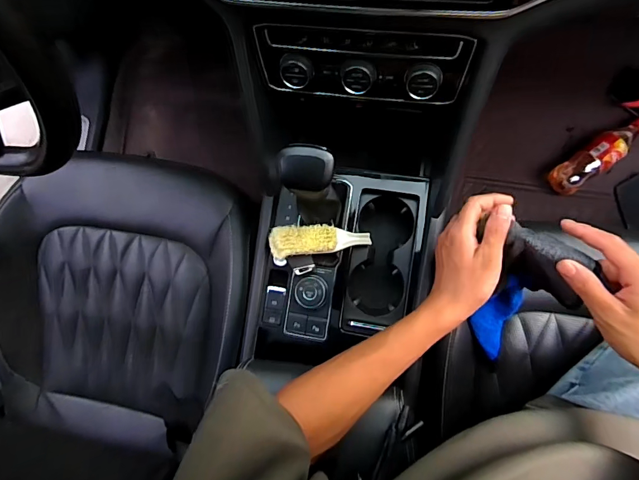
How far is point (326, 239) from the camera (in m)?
0.55
